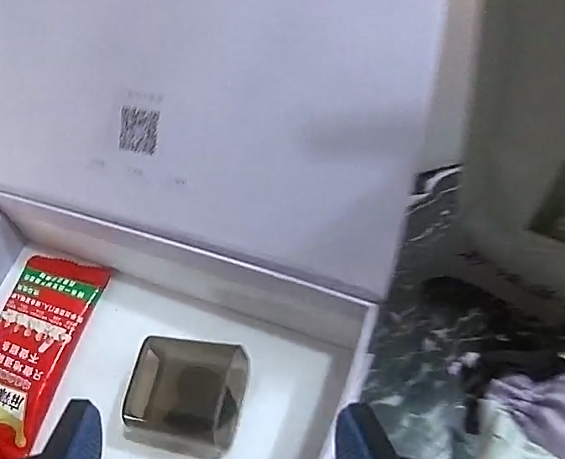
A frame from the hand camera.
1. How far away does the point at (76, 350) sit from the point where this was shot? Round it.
~24 cm
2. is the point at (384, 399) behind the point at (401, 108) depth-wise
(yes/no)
Yes
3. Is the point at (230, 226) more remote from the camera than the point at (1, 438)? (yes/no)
No
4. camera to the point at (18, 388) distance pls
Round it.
~23 cm
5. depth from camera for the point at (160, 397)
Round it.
~20 cm
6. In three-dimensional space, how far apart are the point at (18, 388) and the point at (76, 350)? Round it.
~4 cm
